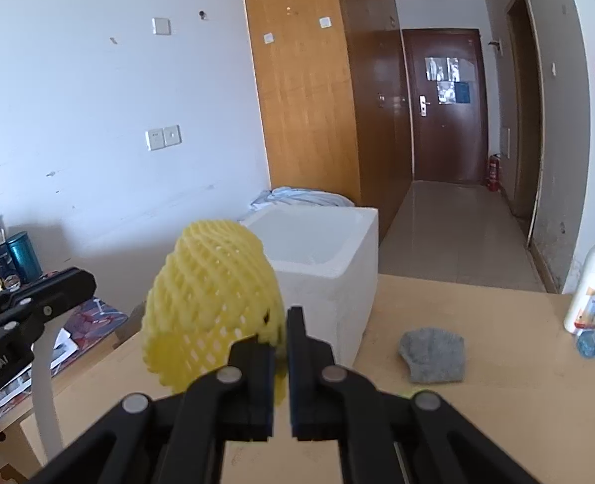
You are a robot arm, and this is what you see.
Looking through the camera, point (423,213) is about 277cm away.
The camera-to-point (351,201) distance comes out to 167cm.
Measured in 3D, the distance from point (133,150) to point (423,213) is 255cm.
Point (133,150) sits 103cm from the camera.
